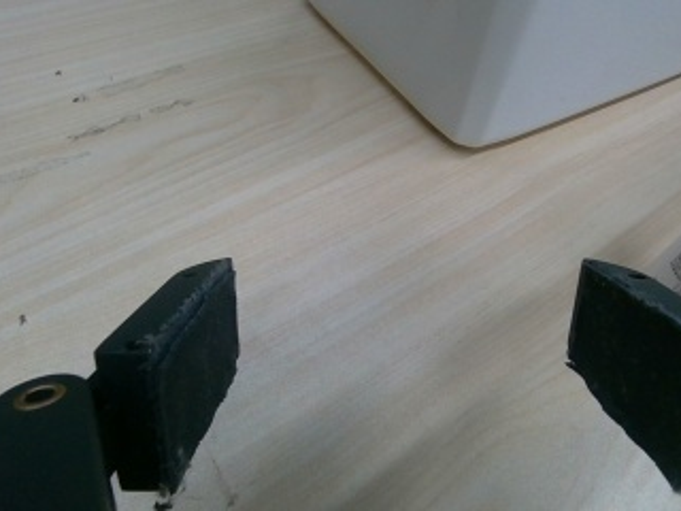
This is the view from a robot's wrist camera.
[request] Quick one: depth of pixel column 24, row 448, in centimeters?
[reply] Pixel column 24, row 448 sits 5.6 centimeters from the camera.
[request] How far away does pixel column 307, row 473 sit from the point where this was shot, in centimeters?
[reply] In this image, the depth of pixel column 307, row 473 is roughly 12.3 centimeters.
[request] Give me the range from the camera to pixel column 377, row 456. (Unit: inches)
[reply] From the viewpoint of this photo, pixel column 377, row 456 is 5.0 inches away.
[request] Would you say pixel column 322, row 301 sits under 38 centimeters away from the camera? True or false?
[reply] True
